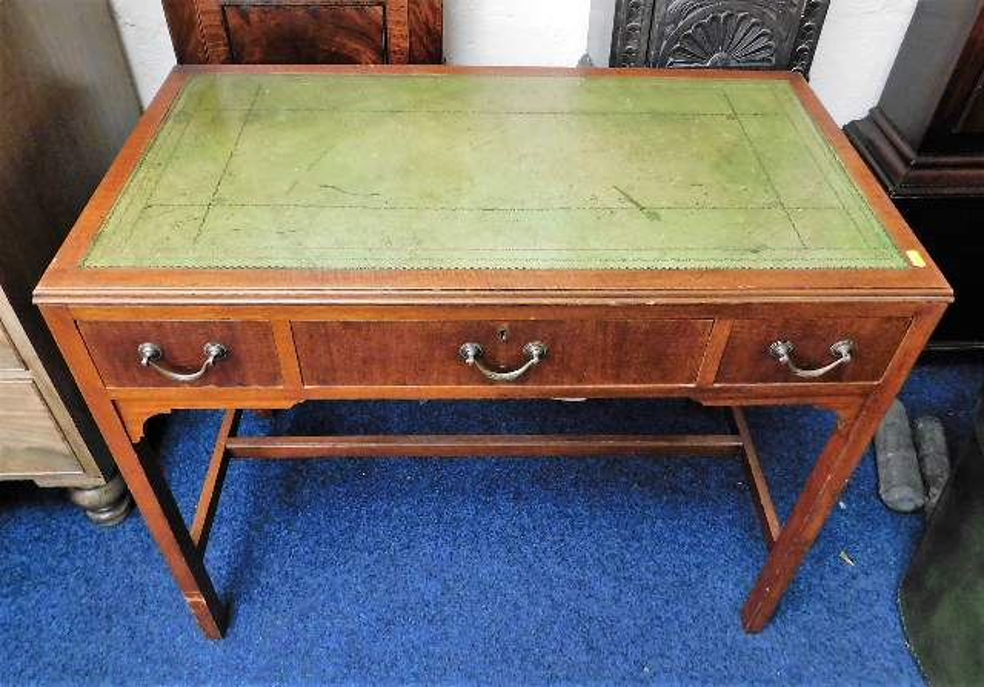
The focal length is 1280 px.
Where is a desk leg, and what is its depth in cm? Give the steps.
Position in the image: (143, 481)
Endpoints: (48, 306), (220, 638)
Size in the image = √((220 − 48)² + (638 − 306)²) = 374 px
Actual size ≈ 49.1 cm
Distance = focal length × actual size / size in the image = 1280 × 49.1 / 374 = 168.0 cm
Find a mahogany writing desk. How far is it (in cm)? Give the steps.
Position in the image: (485, 271)
Endpoints: (48, 271), (934, 271)
Size in the image = 934 − 48 = 886 px
Actual size ≈ 107.3 cm
Distance = focal length × actual size / size in the image = 1280 × 107.3 / 886 = 155.0 cm
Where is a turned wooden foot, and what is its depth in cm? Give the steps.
Position in the image: (105, 501)
Endpoints: (71, 500), (132, 503)
Size in the image = √((132 − 71)² + (503 − 500)²) = 61 px
Actual size ≈ 9.8 cm
Distance = focal length × actual size / size in the image = 1280 × 9.8 / 61 = 205.6 cm
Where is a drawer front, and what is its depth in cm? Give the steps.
Position in the image: (501, 351)
Endpoints: (299, 354), (701, 351)
Size in the image = √((701 − 299)² + (354 − 351)²) = 402 px
Actual size ≈ 48.0 cm
Distance = focal length × actual size / size in the image = 1280 × 48.0 / 402 = 152.8 cm
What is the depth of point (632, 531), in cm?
210.5
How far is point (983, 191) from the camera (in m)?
2.076
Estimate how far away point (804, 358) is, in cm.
154.7
